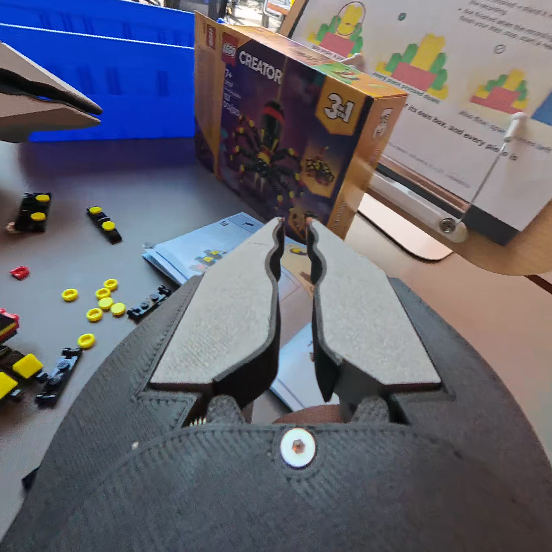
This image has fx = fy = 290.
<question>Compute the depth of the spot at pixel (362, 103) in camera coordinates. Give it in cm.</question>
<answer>16.2 centimetres</answer>
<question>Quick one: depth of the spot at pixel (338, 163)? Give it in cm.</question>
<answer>19.2 centimetres</answer>
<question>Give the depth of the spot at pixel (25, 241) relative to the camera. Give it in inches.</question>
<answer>8.8 inches</answer>
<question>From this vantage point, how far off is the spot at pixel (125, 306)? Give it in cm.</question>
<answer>20.3 centimetres</answer>
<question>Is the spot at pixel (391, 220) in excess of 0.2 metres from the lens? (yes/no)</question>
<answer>Yes</answer>
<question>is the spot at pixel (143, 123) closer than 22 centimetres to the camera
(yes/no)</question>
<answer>No</answer>
